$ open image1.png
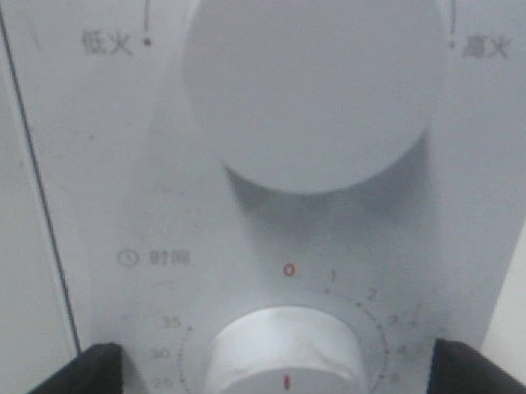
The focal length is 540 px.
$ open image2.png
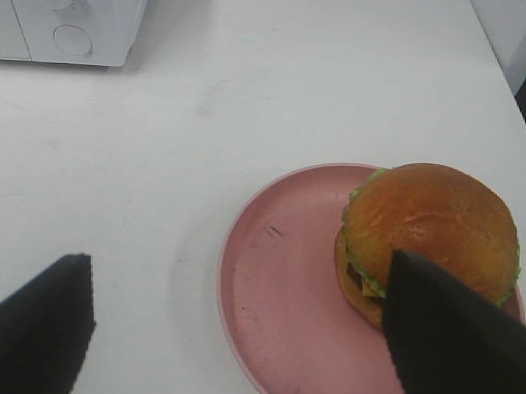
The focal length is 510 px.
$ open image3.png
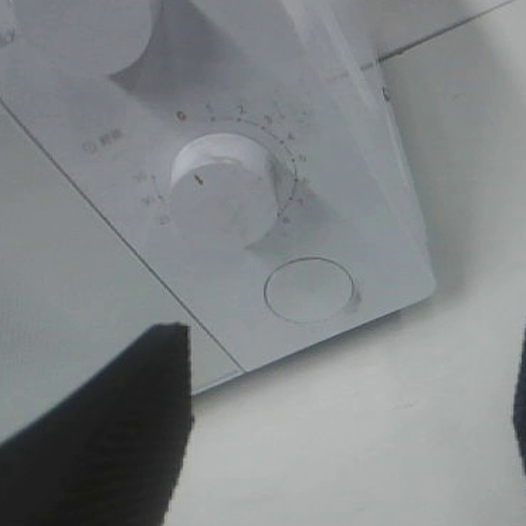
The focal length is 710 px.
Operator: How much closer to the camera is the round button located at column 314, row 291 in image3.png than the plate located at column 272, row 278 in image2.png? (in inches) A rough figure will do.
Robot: 4
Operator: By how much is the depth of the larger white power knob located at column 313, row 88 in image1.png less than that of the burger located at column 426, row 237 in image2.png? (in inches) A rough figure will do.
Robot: 9
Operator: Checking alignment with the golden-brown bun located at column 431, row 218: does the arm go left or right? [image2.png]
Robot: right
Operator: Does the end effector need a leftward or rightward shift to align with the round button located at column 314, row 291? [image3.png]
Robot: left
